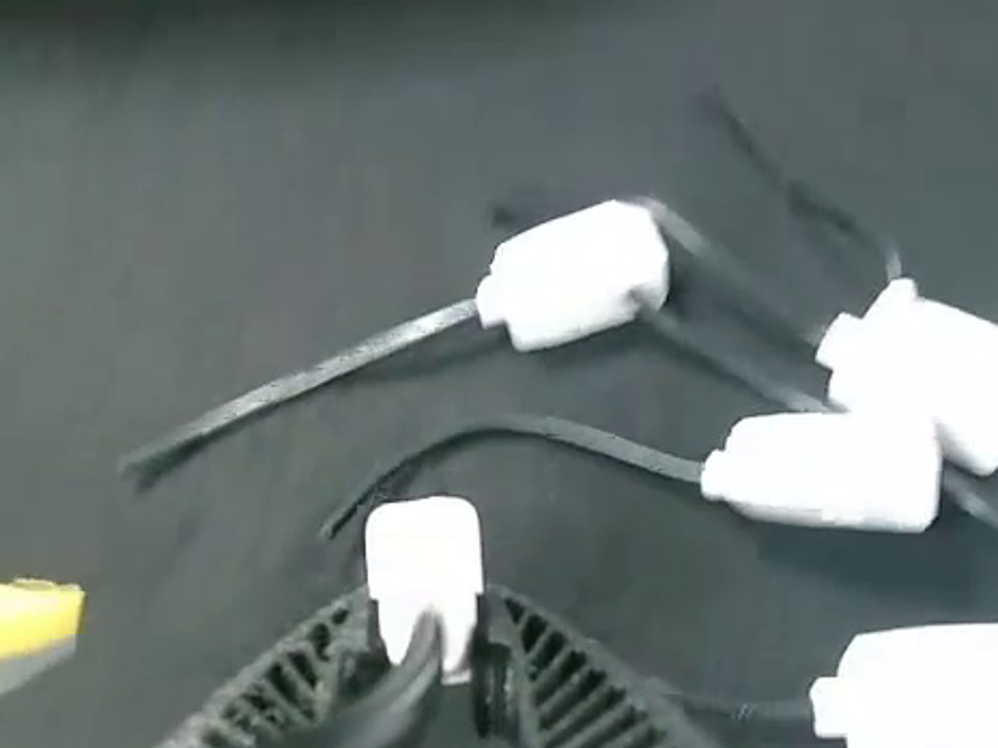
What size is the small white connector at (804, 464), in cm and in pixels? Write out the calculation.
True span ≈ 5.8 cm
Opposite edges: (709, 459), (939, 473)
Apparent span = √((939 − 709)² + (473 − 459)²) = 230 px
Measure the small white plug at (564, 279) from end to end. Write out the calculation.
True span ≈ 6.1 cm
Opposite edges: (477, 310), (666, 244)
Apparent span = √((666 − 477)² + (310 − 244)²) = 200 px
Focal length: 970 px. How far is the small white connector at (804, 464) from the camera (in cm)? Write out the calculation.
Distance = focal length × true span ÷ apparent span = 970 × 5.8 ÷ 230 = 24.5 cm
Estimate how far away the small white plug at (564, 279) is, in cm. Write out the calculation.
Distance = focal length × true span ÷ apparent span = 970 × 6.1 ÷ 200 = 29.6 cm
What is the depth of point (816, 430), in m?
0.260
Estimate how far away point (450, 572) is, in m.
0.136
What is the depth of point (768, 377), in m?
0.285
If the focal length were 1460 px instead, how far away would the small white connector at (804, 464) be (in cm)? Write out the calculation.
Distance = focal length × true span ÷ apparent span = 1460 × 5.8 ÷ 230 = 36.8 cm
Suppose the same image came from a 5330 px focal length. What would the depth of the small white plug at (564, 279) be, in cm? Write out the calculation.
Distance = focal length × true span ÷ apparent span = 5330 × 6.1 ÷ 200 = 162.6 cm
